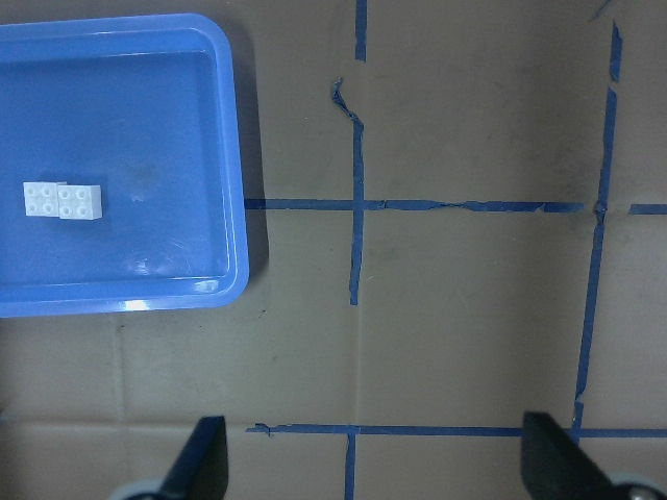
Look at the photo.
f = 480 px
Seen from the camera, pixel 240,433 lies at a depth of 51.6cm.
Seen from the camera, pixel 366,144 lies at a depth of 46.2cm.
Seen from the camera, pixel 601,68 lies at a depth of 44.9cm.
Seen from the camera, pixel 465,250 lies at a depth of 47.9cm.
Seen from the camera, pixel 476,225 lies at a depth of 47.5cm.
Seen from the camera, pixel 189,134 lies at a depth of 46.3cm.
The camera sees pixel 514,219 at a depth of 47.3cm.
